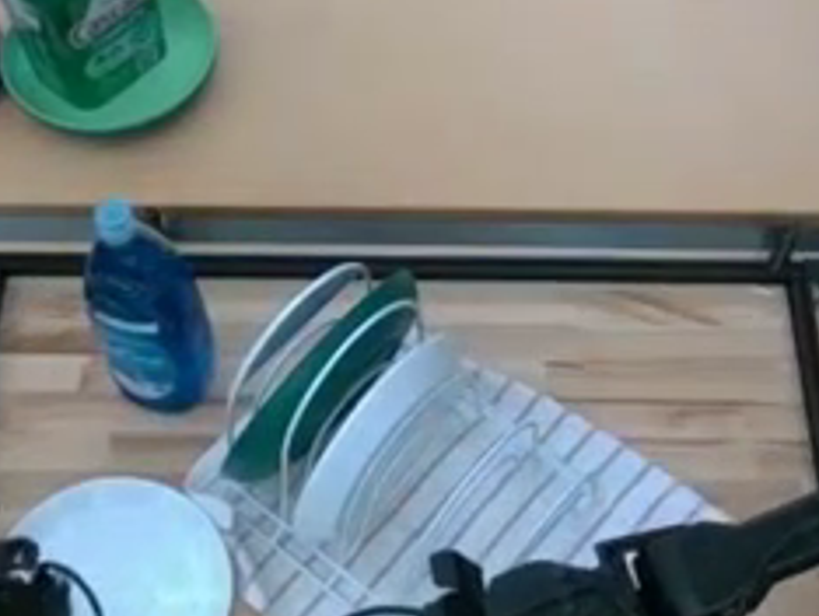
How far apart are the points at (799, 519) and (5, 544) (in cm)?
63.3
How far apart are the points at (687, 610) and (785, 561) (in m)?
0.070
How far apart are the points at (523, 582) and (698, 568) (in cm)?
11.9
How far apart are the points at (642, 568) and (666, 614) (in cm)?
3.6
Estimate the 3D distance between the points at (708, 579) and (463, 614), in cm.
16.6
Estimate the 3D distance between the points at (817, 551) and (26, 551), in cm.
62.2
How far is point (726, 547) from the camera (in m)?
0.731
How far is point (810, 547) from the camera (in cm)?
70.4
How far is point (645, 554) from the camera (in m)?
0.756
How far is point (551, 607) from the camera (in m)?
0.706
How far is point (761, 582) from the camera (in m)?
0.728
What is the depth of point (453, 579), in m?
0.843
